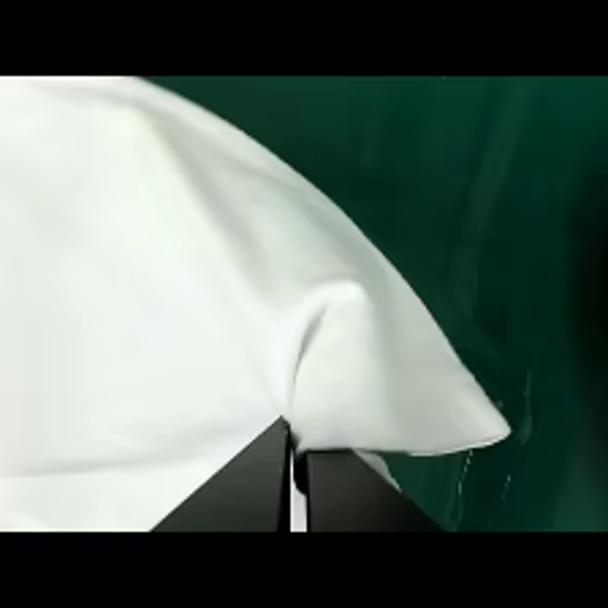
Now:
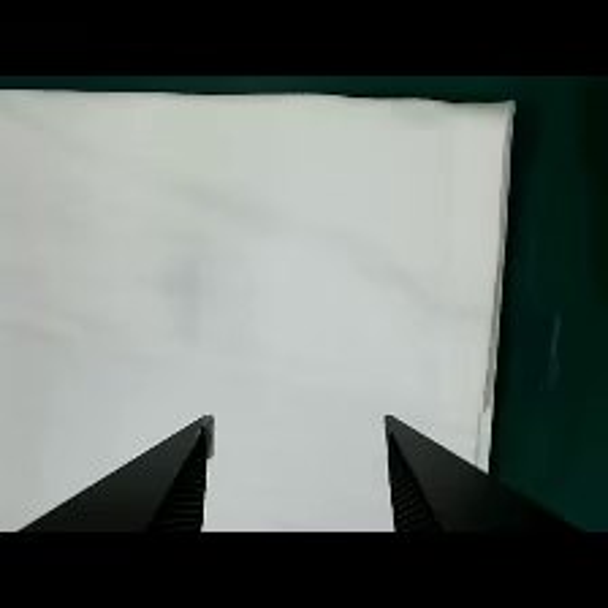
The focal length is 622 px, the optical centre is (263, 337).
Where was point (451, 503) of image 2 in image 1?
on the gripper
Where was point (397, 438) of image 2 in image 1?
on the gripper
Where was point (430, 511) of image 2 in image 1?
on the gripper
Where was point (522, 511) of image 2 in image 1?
on the gripper
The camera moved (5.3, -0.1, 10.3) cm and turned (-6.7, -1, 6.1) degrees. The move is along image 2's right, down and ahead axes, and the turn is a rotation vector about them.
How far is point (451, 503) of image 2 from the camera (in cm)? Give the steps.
In image 1: it moves with the camera, so can't triangulate
Depth ~ 11.4 cm
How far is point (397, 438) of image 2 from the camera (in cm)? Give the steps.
In image 1: it moves with the camera, so can't triangulate
Depth ~ 14.8 cm
